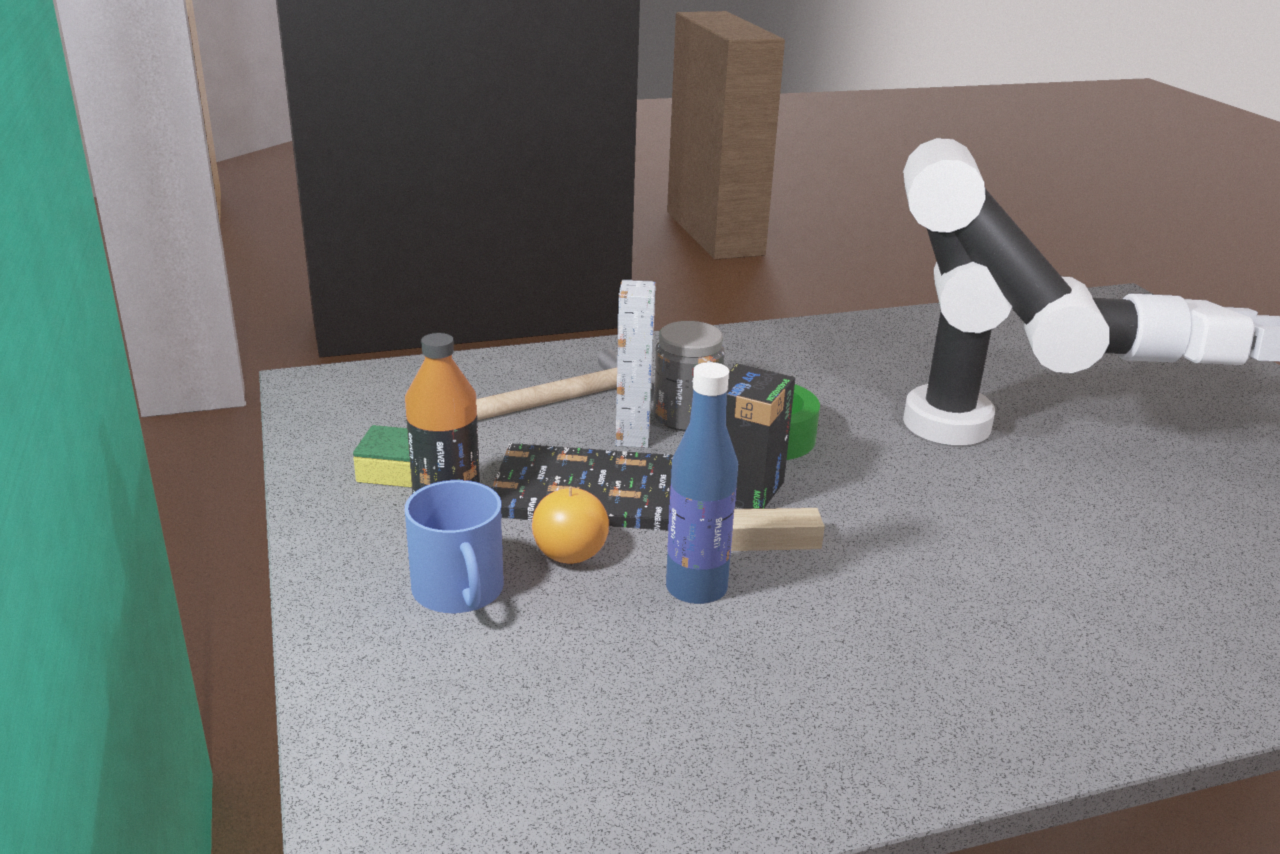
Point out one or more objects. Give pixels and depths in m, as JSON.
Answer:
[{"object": "bottle", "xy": [702, 495], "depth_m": 1.024}, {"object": "box", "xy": [634, 362], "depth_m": 1.283}]

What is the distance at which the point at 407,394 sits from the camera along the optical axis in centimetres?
112.3

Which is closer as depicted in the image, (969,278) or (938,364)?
(969,278)

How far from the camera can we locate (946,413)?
1359 mm

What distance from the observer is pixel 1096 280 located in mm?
3738

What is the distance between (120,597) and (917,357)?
103.3cm

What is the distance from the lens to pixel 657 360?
1.351 metres

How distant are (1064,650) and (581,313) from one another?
7.591 ft

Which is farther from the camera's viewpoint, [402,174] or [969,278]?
[402,174]

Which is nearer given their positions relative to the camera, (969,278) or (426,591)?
(426,591)

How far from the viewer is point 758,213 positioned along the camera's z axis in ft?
12.322

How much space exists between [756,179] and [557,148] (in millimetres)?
931

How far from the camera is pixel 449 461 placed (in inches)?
44.51

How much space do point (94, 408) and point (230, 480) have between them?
1.394 m

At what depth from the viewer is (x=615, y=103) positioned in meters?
2.968

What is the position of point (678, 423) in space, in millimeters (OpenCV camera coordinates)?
(46, -4, 1363)

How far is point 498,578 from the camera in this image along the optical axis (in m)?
1.075

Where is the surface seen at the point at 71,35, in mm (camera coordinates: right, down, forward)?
(-1150, -792, 2321)
